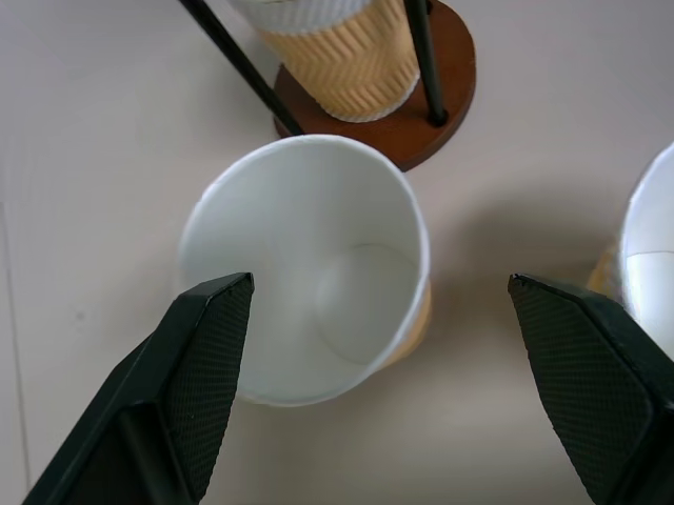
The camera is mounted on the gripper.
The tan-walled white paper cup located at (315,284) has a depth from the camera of 19.3 cm.
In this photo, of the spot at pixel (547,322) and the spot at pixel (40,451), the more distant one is the spot at pixel (40,451).
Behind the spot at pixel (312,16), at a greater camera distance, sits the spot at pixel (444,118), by 5.7 cm.
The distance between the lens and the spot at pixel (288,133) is 22.2 cm.
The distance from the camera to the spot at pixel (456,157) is 19.7 cm.
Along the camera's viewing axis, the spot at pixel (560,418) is 8.1 cm out.
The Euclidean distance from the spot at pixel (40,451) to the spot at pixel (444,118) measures 29.5 cm.
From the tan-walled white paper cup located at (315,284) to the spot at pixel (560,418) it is 12.6 cm.
